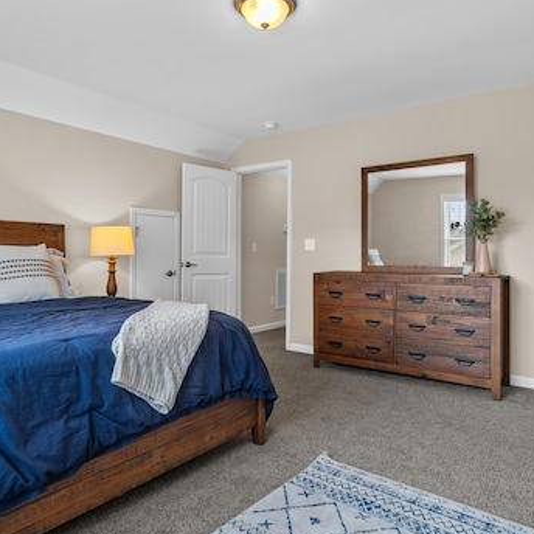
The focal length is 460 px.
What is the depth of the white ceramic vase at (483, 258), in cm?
352.9
